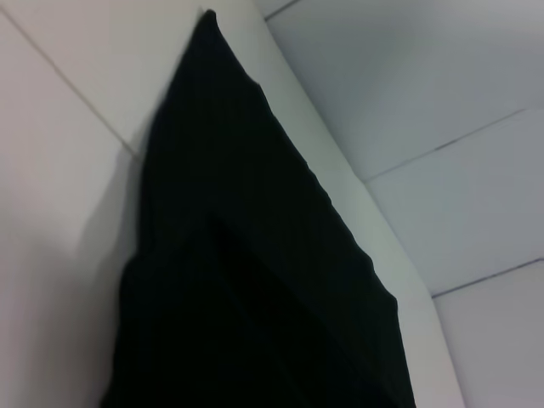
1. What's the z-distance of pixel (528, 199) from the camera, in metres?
1.035 m
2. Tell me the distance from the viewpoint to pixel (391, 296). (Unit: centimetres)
78.4 cm
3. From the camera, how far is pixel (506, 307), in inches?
43.4 in
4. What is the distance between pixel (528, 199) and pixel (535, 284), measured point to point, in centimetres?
19.5 cm
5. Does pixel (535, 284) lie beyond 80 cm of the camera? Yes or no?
yes
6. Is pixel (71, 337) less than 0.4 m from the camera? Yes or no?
yes
